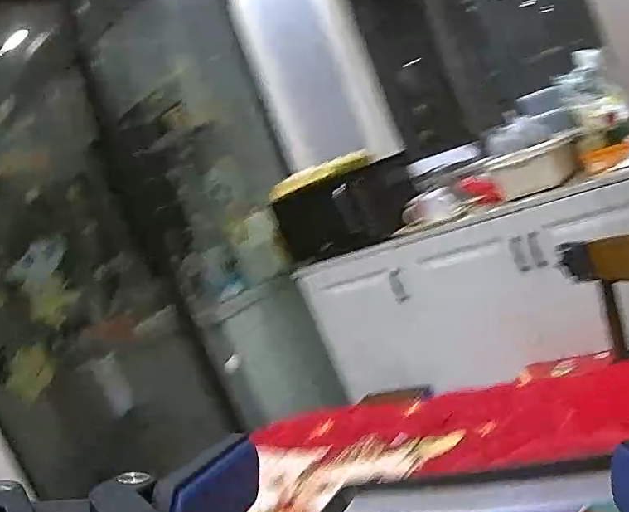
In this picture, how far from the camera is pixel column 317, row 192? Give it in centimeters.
218.4 cm
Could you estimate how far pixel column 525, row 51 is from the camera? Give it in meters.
2.066 m
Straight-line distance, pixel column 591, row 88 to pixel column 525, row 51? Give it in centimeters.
38.5 cm
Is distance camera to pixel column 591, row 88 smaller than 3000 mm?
yes
